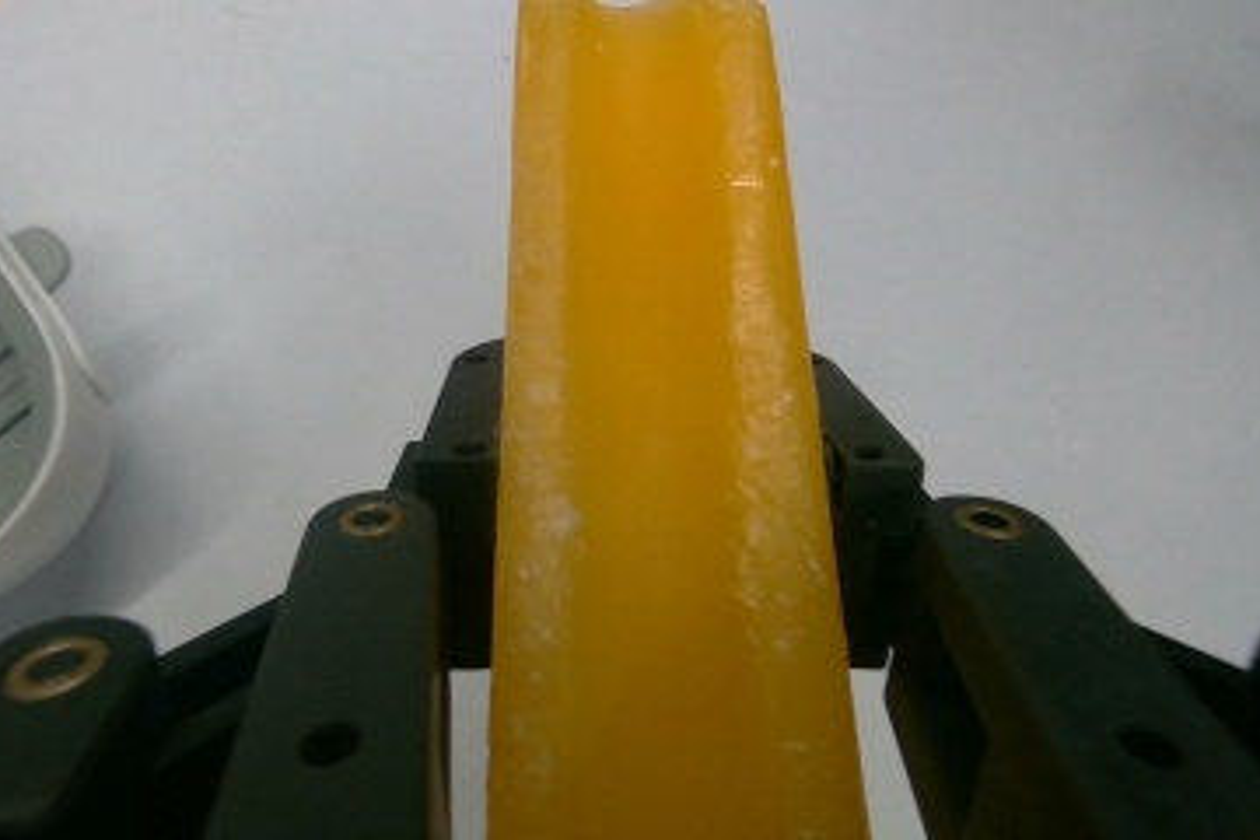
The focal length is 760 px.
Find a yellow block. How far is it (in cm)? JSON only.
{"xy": [673, 733], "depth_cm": 6.7}
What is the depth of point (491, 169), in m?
0.269
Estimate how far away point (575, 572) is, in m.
0.072
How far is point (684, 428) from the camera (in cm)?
7.6
